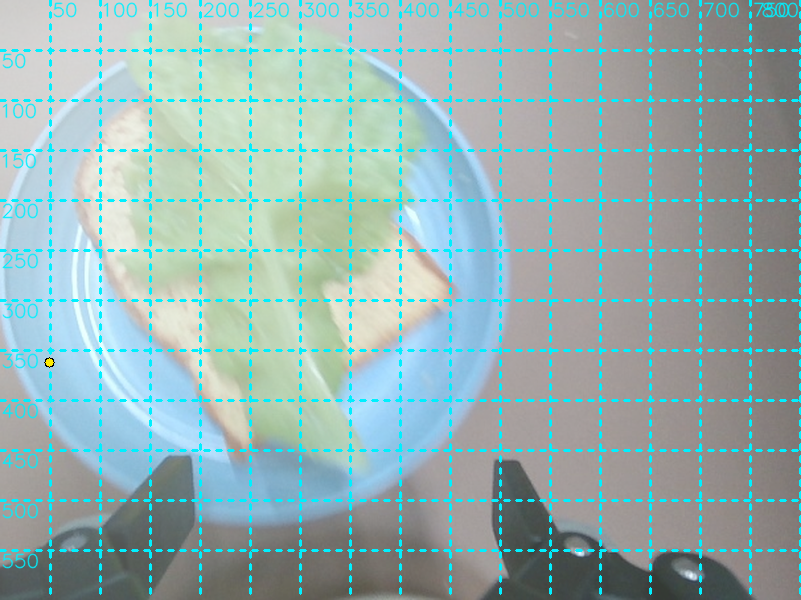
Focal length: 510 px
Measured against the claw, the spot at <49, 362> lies left.
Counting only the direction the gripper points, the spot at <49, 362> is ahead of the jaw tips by 1.2 inches.
